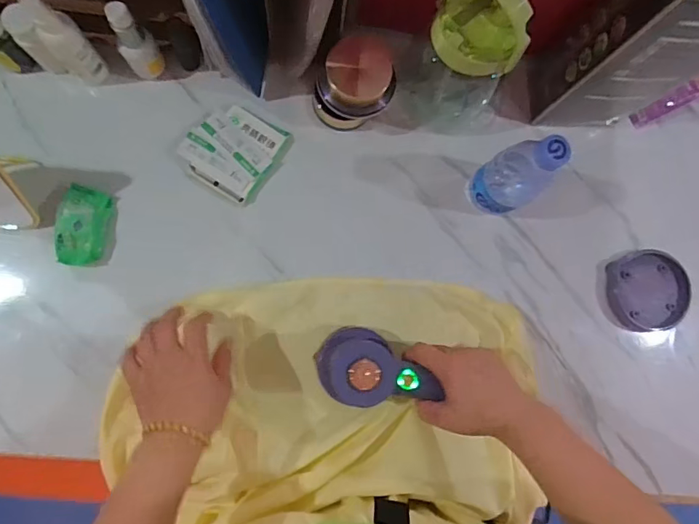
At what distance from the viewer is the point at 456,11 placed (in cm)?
45.7

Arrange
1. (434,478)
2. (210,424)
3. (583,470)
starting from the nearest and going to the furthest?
(583,470)
(210,424)
(434,478)

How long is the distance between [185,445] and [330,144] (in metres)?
0.363

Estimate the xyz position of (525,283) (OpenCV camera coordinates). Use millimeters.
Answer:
(220, 27, 595)

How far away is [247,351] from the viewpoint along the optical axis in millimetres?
538

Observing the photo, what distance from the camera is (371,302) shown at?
1.889 ft

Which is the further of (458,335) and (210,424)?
(458,335)

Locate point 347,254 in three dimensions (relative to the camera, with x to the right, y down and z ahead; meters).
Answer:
(-0.003, -0.009, 0.580)

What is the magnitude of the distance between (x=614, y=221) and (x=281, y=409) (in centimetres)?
47.6

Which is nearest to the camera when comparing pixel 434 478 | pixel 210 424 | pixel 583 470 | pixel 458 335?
pixel 583 470

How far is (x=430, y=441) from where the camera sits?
522 mm

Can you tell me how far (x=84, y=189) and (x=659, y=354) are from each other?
0.735 meters

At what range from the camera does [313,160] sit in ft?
1.876

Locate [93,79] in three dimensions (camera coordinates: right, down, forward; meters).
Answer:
(-0.297, -0.213, 0.554)

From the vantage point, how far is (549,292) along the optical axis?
0.596 m

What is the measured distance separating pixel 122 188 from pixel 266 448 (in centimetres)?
34.1

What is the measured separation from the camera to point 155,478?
15.05 inches

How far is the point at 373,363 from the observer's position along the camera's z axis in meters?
0.473

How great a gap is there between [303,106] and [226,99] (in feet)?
0.303

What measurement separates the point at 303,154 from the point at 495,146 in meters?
0.241

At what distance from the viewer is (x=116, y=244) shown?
55.2cm

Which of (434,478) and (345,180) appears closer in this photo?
(434,478)
